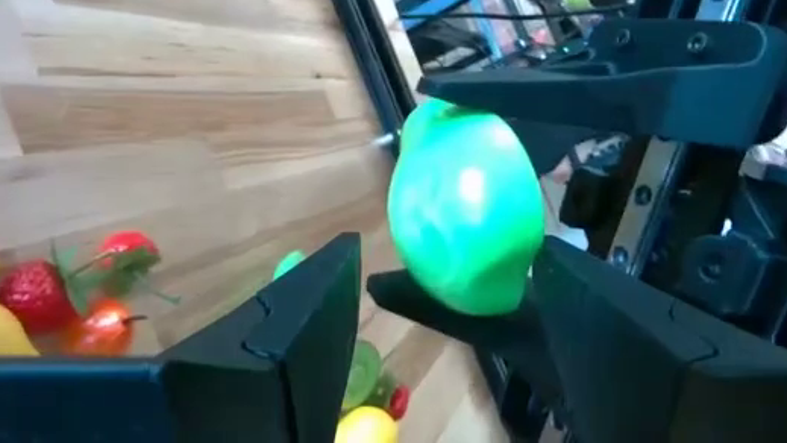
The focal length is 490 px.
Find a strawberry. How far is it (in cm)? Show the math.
Pixel: (34, 296)
Endpoints: (12, 269), (66, 325)
Span in the image = √((66 − 12)² + (325 − 269)²) = 78 px
Real span ≈ 3.2 cm
Distance from the camera = focal length × real span ÷ span in the image = 490 × 3.2 ÷ 78 = 20.1 cm
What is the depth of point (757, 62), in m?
0.111
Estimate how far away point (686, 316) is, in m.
0.067
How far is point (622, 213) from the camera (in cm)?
15.9
